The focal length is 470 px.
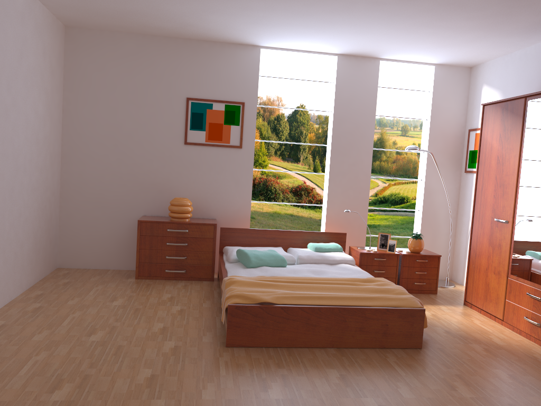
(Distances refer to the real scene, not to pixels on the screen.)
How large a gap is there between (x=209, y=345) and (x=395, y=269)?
2484 mm

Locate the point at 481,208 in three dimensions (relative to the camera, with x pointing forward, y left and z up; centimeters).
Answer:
(449, -202, -5)

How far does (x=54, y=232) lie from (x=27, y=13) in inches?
85.6

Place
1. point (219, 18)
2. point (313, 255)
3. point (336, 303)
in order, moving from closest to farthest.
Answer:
1. point (336, 303)
2. point (219, 18)
3. point (313, 255)

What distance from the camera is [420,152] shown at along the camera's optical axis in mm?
5709

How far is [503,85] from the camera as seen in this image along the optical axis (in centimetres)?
499

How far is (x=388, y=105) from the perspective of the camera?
744 centimetres

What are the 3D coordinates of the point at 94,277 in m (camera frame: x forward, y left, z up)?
(4.83, 1.81, -0.77)

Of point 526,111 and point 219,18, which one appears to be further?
point 219,18

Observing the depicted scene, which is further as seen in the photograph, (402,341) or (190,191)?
(190,191)

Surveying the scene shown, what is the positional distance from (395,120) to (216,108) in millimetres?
3407

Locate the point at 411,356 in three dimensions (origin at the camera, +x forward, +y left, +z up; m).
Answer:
(3.26, -0.98, -1.06)

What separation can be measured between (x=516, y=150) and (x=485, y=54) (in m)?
1.52

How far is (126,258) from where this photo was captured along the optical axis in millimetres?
5243

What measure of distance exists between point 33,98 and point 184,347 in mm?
2638

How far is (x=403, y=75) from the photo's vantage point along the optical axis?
7.39m

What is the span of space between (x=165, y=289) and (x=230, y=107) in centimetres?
213

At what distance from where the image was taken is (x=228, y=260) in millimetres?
4550

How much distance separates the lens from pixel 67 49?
16.3 ft

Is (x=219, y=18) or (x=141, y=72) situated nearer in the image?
(x=219, y=18)

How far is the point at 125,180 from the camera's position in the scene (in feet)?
17.0

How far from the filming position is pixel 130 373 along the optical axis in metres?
2.72

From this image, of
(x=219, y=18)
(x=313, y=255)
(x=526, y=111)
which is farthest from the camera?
(x=313, y=255)
